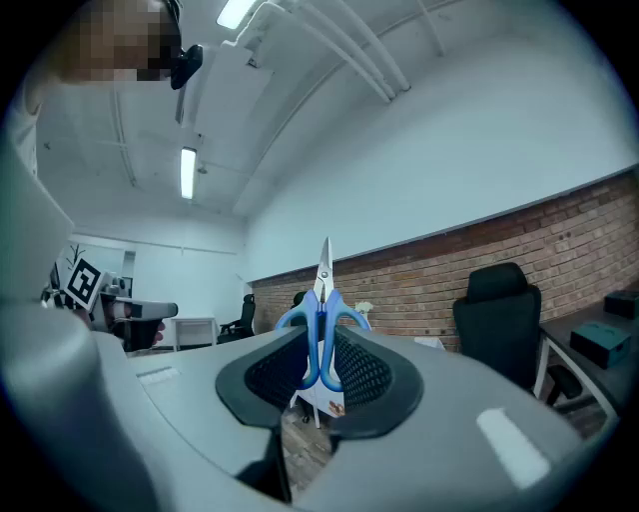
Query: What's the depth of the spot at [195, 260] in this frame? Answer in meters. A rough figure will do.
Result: 2.7 meters.
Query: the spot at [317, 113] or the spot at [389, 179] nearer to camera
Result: The spot at [389, 179].
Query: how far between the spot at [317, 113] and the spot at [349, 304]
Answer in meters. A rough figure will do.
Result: 2.2 meters.
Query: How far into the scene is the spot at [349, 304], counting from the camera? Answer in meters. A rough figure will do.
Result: 1.3 meters.
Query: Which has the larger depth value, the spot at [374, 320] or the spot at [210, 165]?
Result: The spot at [210, 165].
